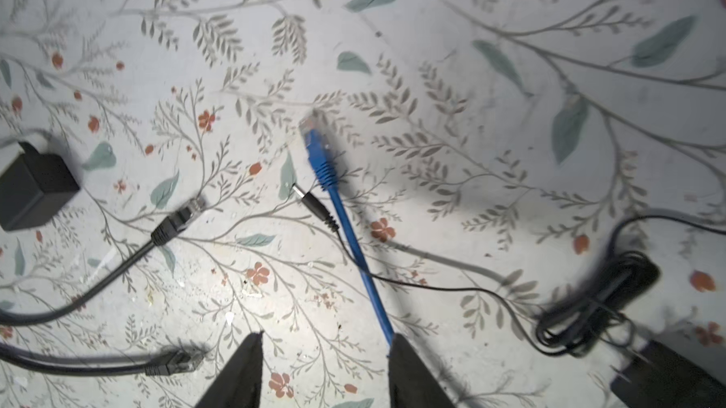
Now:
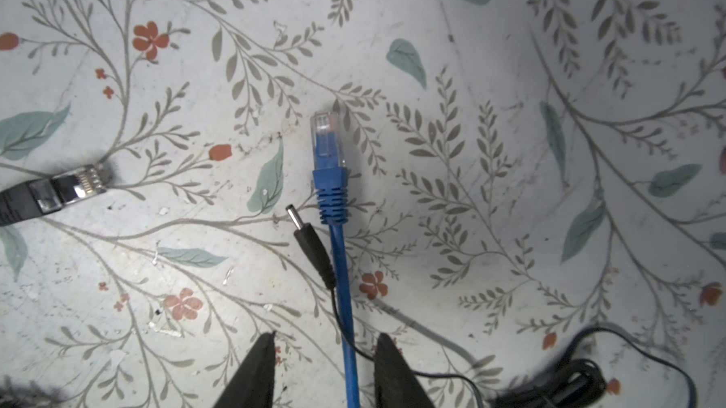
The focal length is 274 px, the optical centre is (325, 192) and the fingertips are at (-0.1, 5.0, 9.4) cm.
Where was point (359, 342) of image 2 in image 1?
[385, 277]
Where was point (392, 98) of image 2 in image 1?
[350, 91]
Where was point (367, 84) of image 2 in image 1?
[330, 90]
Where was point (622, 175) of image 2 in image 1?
[590, 64]
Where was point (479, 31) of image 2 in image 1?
[398, 19]
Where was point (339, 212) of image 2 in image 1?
[330, 178]
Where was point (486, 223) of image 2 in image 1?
[461, 153]
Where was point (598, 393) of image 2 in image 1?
[650, 280]
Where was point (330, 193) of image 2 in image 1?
[321, 168]
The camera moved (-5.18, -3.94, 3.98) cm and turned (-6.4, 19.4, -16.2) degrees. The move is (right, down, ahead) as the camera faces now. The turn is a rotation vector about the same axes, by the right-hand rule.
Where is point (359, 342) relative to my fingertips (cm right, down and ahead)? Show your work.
Match in image 1: (385, 277)
Lens distortion: small
Without the rotation = (385, 277) rotated by (6.4, -19.4, 16.2) degrees = (271, 244)
Parallax in y = 244 - 342 = -98 px
Pixels from centre = 244 - 192 = 52 px
Depth = (focal length × move down - pixels from centre × move ahead) / parallax = (274 × (-3.94) - 52 × 3.98) / (-98) = (-1079.56 - 206.96) / (-98) = -1286.52 / (-98) = 13.1 cm
Right of the camera ≈ 1.6 cm
Down from the camera ≈ 6.7 cm
From the fingertips = (right, down, depth) - fingertips = (1.6, 6.7, 13.1) - (-0.1, 5.0, 9.4) = (1.7, 1.7, 3.7) cm
Between the fingers? no
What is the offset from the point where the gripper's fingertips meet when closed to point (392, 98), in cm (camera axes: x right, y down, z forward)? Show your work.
Match in image 1: (350, 91)
Lens distortion: small
Without the rotation = (350, 91) rotated by (6.4, -19.4, 16.2) degrees = (290, 52)
Parallax in x = 290 - 392 = -102 px
Pixels from centre = 290 - 325 = -35 px
Depth = (focal length × move right - pixels from centre × move ahead) / parallax = (274 × (-5.18) - (-35) × 3.98) / (-102) = (-1419.32 - (-139.3)) / (-102) = -1280.02 / (-102) = 12.5 cm
Right of the camera ≈ 3.0 cm
Down from the camera ≈ -4.1 cm
From the fingertips = (right, down, depth) - fingertips = (3.0, -4.1, 12.5) - (-0.1, 5.0, 9.4) = (3.1, -9.1, 3.1) cm
Between the fingers? no
